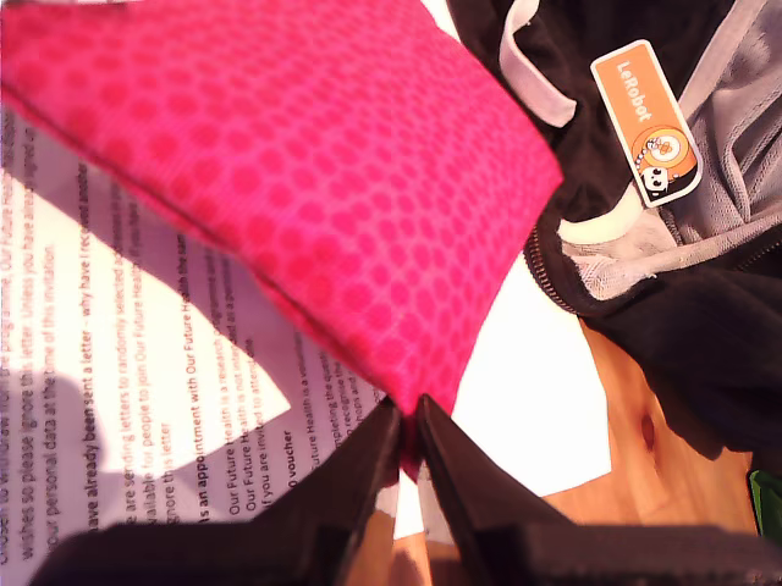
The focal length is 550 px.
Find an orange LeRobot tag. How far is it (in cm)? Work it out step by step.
Location: (646, 122)
Edges: (621, 49), (677, 197)
Size in the image = sqrt((677 - 621)^2 + (197 - 49)^2) = 158 px
True size ≈ 9.9 cm
Distance = focal length * true size / size in the image = 550 * 9.9 / 158 = 34.5 cm
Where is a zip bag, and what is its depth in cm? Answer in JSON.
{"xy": [331, 183], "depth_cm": 12.7}
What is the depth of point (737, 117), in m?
0.305
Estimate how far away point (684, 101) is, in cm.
33.0
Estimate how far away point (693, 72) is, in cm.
32.6
